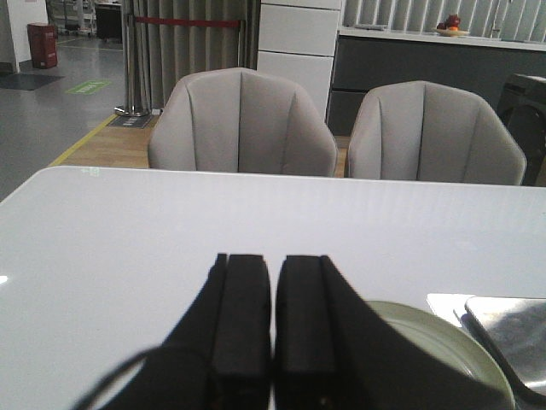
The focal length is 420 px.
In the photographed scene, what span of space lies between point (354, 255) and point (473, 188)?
1.435 feet

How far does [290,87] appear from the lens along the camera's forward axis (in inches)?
45.25

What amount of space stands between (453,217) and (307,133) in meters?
0.451

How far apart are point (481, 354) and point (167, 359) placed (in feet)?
1.478

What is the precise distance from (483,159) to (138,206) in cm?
92.0

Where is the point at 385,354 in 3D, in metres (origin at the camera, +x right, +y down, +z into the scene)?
(0.019, 0.028, 0.070)

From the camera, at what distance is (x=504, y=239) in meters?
0.721

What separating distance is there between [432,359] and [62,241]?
641 millimetres

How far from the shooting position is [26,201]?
0.713 m

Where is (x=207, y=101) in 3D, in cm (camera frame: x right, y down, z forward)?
(-17.4, -22.4, 110.7)

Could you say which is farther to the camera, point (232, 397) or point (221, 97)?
point (221, 97)

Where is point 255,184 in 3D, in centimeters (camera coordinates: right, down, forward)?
(-3.7, -0.4, 85.2)

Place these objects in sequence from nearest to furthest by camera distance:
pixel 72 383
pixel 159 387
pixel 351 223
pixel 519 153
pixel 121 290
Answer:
pixel 159 387
pixel 72 383
pixel 121 290
pixel 351 223
pixel 519 153

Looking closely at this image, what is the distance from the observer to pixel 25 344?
1.429 ft

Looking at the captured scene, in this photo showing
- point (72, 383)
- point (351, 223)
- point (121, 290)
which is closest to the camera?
point (72, 383)

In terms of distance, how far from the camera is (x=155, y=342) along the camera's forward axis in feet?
1.481

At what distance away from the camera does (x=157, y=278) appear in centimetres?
55.3

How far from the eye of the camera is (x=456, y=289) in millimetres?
577

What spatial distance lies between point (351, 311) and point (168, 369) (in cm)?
3.7

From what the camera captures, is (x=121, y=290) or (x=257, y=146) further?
(x=257, y=146)

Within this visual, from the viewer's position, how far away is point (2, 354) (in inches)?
16.61

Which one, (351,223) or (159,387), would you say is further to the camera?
(351,223)

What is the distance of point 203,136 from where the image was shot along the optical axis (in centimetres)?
111.2
